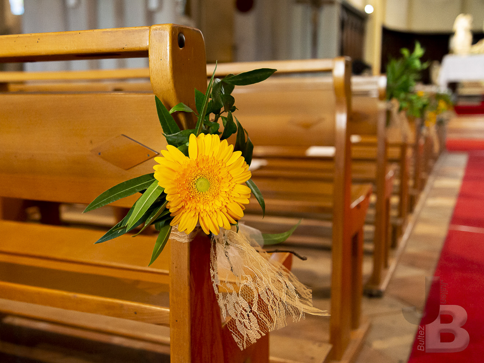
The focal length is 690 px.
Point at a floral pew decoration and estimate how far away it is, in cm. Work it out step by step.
Position in the image: (214, 210)
Opposite edges: (156, 96), (265, 332)
Size in the image = √((265 − 156)² + (332 − 96)²) = 260 px
Physical size ≈ 29.0 cm
Depth = focal length × physical size / size in the image = 690 × 29.0 / 260 = 77.0 cm
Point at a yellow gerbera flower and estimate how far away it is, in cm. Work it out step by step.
Position in the image: (204, 184)
Opposite edges: (189, 135), (225, 228)
Size in the image = √((225 − 189)² + (228 − 135)²) = 100 px
Physical size ≈ 10.6 cm
Depth = focal length × physical size / size in the image = 690 × 10.6 / 100 = 73.1 cm
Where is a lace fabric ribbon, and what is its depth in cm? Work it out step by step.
Position in the image: (251, 285)
Opposite edges: (175, 226), (285, 324)
Size in the image = √((285 − 175)² + (324 − 226)²) = 147 px
Physical size ≈ 17.3 cm
Depth = focal length × physical size / size in the image = 690 × 17.3 / 147 = 81.2 cm
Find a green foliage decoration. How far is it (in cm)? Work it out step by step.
Position in the image: (179, 138)
Opposite edges: (103, 241), (262, 68)
Size in the image = √((262 − 103)² + (241 − 68)²) = 235 px
Physical size ≈ 26.1 cm
Depth = focal length × physical size / size in the image = 690 × 26.1 / 235 = 76.6 cm
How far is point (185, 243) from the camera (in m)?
0.77
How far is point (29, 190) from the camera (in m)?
0.96
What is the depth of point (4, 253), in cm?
113.5
